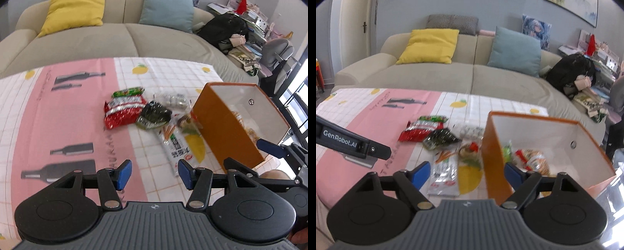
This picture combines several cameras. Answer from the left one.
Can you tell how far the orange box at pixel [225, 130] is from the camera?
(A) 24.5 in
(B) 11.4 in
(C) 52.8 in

(B) 11.4 in

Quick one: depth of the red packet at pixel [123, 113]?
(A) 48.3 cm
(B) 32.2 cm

(B) 32.2 cm

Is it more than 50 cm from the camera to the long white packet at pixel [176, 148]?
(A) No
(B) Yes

(A) No

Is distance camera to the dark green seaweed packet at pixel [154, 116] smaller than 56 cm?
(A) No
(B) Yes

(B) Yes

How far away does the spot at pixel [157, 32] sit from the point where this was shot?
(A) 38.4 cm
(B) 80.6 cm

(B) 80.6 cm

